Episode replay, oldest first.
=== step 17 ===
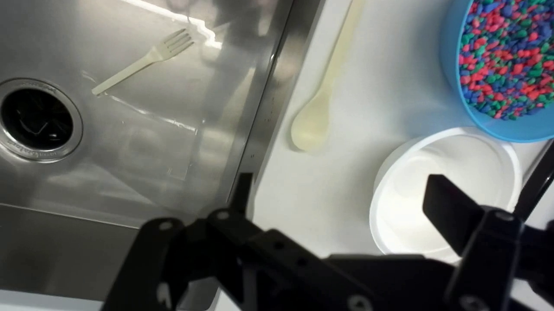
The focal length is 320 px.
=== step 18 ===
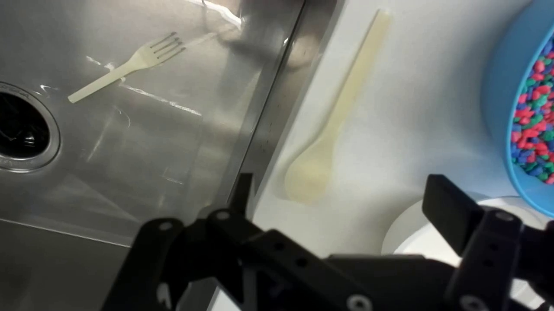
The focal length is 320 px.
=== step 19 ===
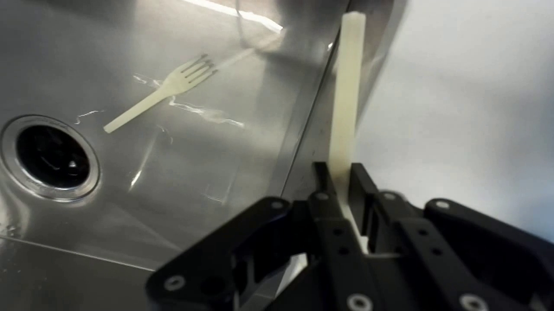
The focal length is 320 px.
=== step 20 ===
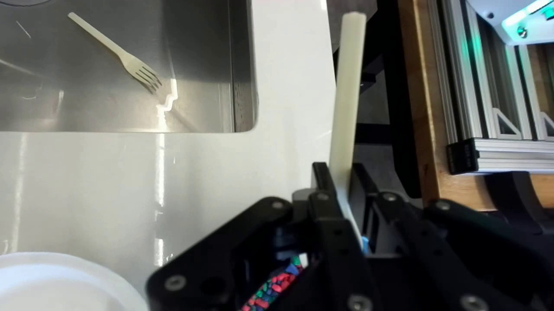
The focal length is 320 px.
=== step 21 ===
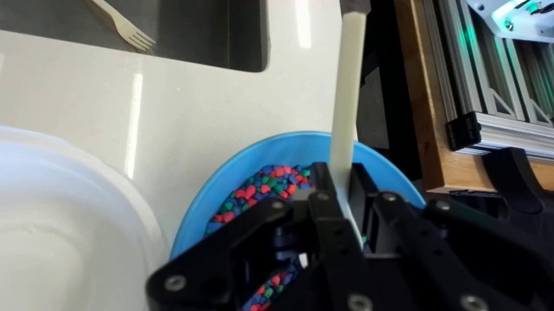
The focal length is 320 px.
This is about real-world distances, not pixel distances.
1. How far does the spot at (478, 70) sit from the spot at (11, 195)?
47.3 cm
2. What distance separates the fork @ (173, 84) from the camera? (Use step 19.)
33.8 cm
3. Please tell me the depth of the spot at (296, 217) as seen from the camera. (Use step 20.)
12.3 cm
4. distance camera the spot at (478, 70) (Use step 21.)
39.6 cm
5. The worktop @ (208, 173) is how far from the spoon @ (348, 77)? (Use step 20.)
16.8 cm
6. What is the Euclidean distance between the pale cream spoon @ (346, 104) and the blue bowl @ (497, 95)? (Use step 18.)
9.0 cm
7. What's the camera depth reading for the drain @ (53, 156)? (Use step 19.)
39.0 cm
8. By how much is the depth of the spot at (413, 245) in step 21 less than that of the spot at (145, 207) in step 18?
35.8 cm
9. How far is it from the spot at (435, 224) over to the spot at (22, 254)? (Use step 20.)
21.9 cm
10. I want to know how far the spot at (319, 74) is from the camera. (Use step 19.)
33.7 cm
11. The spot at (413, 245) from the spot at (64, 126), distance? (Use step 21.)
21.7 cm
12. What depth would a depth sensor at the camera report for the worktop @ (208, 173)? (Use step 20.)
27.6 cm
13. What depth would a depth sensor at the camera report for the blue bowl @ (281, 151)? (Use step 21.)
20.1 cm
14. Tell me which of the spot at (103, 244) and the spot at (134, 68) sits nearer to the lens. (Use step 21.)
the spot at (103, 244)
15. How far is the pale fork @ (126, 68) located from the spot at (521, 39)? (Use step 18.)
36.0 cm
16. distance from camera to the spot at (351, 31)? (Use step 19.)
14.7 cm
